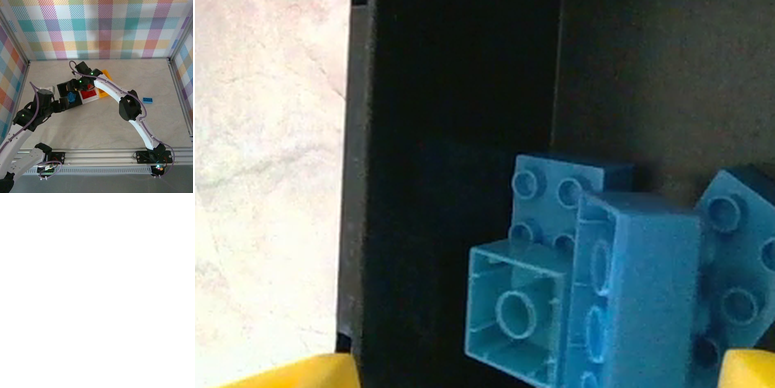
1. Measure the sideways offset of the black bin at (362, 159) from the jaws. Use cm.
4 to the left
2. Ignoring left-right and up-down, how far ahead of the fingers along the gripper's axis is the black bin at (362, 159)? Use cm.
7
